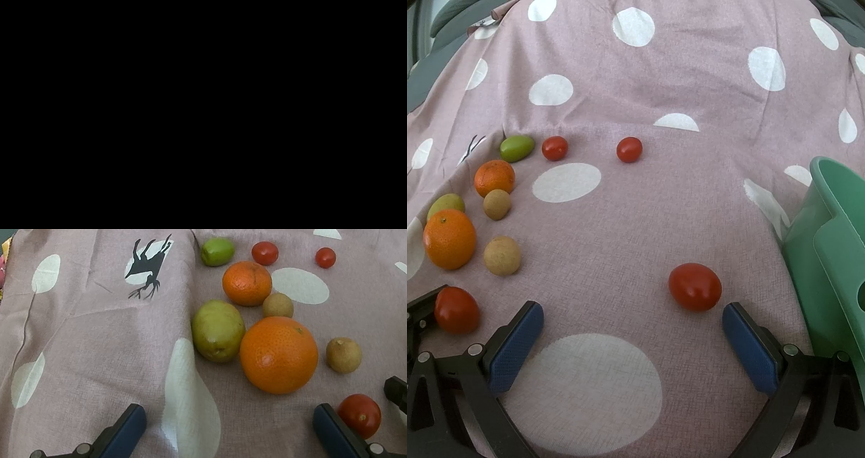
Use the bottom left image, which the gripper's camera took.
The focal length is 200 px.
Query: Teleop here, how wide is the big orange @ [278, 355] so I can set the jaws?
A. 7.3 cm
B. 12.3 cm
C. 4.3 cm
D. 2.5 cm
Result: C
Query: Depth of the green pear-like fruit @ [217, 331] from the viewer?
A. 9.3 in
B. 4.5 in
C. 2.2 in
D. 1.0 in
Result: B
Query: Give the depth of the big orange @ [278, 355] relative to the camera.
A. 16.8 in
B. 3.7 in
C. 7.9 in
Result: B
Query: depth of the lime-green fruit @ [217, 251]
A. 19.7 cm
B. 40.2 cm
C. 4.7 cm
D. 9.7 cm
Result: A
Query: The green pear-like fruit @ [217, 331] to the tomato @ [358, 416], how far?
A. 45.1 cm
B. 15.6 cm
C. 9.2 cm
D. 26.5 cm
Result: C
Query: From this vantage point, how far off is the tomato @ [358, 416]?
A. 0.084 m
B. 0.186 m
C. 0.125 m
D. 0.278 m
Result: A
